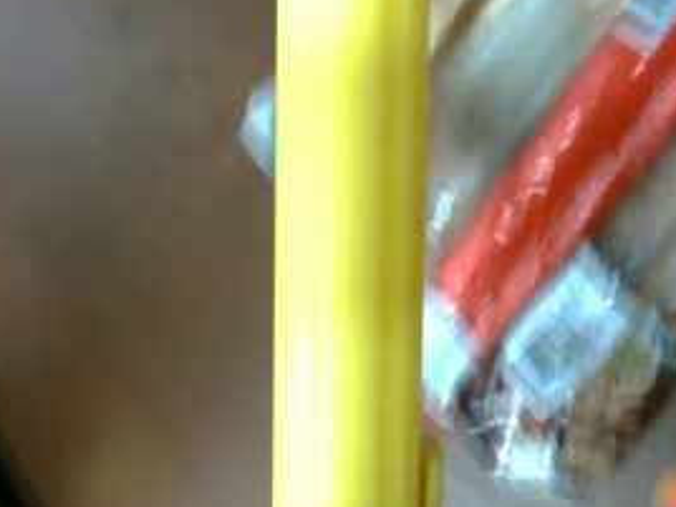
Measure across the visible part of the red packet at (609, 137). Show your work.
Real size ≈ 2.7 cm
Edges: (558, 100), (650, 166)
Apparent size = sqrt((650 - 558)^2 + (166 - 100)^2) = 113 px
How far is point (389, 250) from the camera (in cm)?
7.3
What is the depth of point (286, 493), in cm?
7.6
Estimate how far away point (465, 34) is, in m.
0.231
